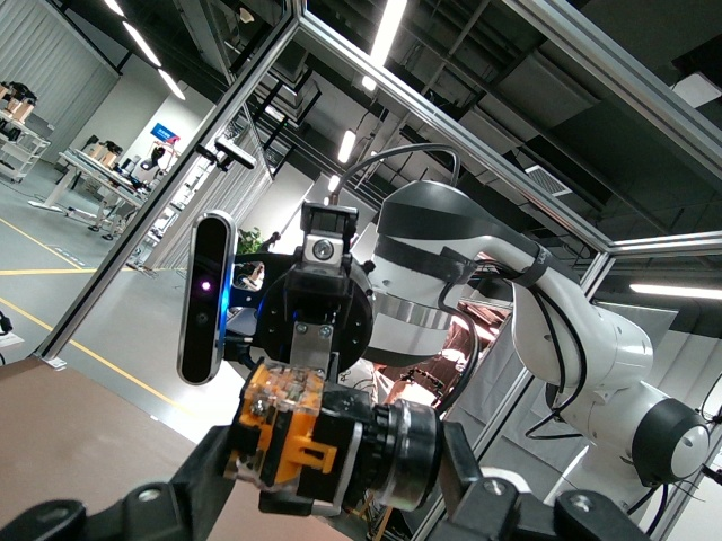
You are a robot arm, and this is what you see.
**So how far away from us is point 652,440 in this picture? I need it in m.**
0.493

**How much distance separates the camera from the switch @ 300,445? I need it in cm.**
12.7

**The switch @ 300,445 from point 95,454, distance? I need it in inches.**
38.9

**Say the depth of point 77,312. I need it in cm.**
109.7

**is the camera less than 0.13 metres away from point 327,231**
No

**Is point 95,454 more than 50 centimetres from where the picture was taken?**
Yes

